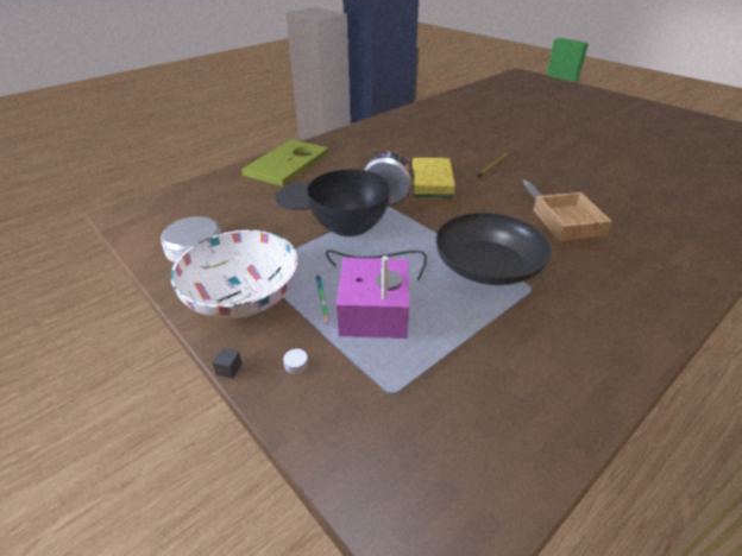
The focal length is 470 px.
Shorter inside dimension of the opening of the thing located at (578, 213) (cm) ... 6.7
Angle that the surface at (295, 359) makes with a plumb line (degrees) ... 89
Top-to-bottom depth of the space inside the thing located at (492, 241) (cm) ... 3.3
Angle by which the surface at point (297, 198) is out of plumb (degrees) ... 90
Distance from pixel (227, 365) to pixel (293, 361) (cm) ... 7.0
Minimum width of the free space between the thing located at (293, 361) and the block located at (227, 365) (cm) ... 4.9
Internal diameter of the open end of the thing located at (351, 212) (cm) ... 12.4
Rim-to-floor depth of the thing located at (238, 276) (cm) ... 4.6
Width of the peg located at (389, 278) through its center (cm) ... 3.1
